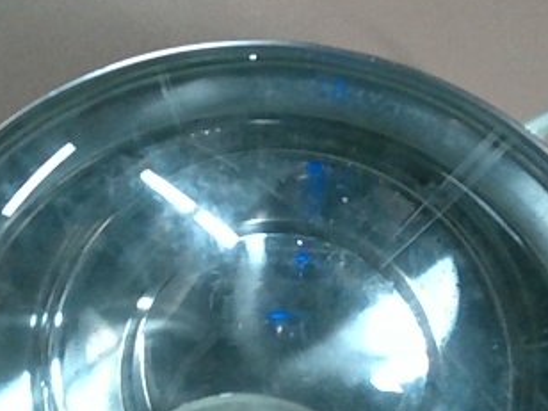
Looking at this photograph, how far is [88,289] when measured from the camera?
25.1 cm

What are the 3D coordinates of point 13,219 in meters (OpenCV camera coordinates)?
(-0.077, 0.005, 0.206)

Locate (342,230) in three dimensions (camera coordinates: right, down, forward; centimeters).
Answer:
(2.6, 1.0, 26.6)

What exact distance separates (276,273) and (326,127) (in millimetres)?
89

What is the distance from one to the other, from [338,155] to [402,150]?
0.024 metres

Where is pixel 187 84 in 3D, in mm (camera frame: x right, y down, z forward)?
(-23, -32, 192)

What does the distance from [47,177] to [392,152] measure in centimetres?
10.0

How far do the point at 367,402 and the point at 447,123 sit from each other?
5.35 inches

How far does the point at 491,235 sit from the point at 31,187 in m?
0.138

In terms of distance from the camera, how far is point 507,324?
22.9 centimetres

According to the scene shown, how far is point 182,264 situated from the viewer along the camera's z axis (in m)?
0.268

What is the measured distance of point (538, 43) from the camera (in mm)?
309

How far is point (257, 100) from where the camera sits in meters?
0.198

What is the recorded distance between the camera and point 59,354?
252mm

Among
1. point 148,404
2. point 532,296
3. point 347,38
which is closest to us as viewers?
point 532,296

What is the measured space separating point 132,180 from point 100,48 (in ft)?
0.402

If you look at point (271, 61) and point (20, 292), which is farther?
point (20, 292)

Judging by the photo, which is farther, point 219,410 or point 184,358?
point 184,358

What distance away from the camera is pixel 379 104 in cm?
19.3

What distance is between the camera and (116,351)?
0.879 ft

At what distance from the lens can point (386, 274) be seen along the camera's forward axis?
0.271m

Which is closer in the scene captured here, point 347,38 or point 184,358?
point 184,358

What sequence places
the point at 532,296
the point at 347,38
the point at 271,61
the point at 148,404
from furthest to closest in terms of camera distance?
the point at 347,38 > the point at 148,404 > the point at 532,296 > the point at 271,61
